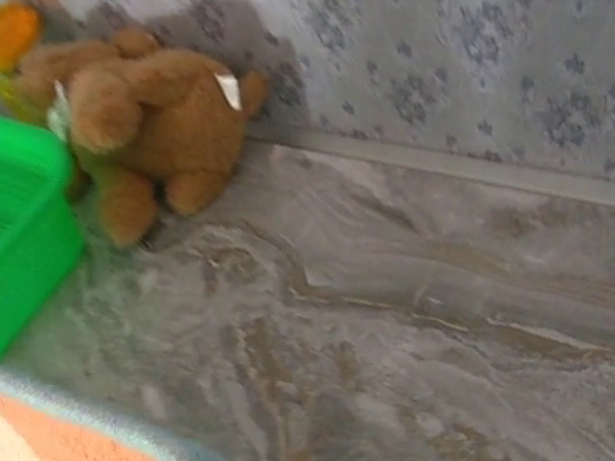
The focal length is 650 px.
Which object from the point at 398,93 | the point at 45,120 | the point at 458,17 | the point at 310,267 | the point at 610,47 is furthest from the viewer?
the point at 45,120

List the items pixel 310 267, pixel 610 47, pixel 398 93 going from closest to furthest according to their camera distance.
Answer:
pixel 610 47 → pixel 310 267 → pixel 398 93

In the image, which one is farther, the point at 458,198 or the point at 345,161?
the point at 345,161

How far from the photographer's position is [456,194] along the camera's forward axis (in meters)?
0.502

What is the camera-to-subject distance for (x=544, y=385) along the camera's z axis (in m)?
0.391

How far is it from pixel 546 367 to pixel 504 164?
0.175 m

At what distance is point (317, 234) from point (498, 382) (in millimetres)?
176

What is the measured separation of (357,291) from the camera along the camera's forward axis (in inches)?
18.25

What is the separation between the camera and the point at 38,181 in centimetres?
53.5

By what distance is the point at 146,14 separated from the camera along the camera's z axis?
0.593m

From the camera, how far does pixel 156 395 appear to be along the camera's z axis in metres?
0.442

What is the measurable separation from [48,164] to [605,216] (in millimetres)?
406

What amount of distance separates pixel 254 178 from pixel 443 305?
0.206 meters

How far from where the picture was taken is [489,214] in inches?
18.95

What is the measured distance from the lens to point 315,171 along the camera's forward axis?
0.552 metres

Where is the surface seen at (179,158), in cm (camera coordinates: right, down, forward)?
(-10.4, -5.8, 52.1)

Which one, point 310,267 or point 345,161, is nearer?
point 310,267

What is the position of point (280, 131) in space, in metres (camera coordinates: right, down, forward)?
(-0.026, -0.090, 0.604)

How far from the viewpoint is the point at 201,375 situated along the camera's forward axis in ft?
1.460

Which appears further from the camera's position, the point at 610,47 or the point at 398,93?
the point at 398,93

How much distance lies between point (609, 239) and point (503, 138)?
113 mm

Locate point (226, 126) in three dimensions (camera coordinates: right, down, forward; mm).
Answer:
(-66, -83, 527)
